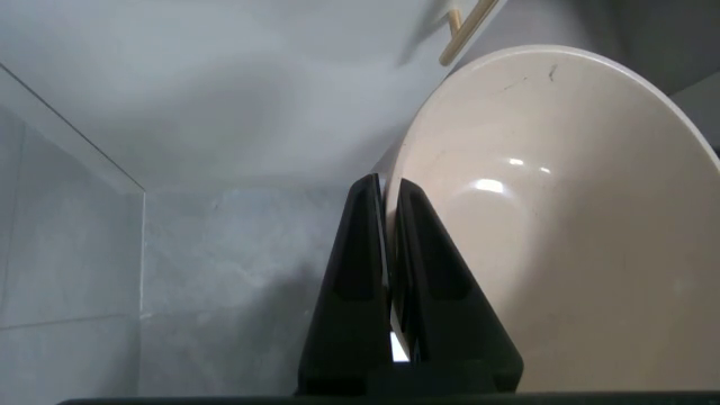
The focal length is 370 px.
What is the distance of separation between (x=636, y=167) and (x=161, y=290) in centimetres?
78.7

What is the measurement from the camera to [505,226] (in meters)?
0.184

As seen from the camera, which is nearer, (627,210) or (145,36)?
(627,210)

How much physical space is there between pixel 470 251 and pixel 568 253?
51 mm

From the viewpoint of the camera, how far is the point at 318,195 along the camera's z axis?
0.839 meters

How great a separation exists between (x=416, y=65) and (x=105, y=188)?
0.519 m

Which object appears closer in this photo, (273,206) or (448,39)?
(448,39)

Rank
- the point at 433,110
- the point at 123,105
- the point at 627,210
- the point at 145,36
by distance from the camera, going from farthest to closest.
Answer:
the point at 123,105 → the point at 145,36 → the point at 627,210 → the point at 433,110

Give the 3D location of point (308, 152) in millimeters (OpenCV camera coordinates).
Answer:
(-80, -88, 596)

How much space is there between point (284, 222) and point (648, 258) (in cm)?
70.9

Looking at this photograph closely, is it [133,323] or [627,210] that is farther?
[133,323]

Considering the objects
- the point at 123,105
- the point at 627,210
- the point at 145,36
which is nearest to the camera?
the point at 627,210

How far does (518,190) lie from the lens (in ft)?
0.609

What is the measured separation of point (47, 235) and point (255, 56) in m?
0.338

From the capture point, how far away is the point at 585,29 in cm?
61.5

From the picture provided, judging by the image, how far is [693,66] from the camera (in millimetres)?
513

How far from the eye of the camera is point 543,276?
182mm

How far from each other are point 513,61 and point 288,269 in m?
0.719

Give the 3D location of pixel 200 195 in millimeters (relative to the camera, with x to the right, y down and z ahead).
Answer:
(-332, -24, 771)

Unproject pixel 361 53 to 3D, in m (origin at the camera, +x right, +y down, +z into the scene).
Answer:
(0.003, -0.143, 0.342)

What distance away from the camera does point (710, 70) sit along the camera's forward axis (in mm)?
495

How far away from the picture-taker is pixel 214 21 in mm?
280

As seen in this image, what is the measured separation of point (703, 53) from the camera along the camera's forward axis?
503 millimetres
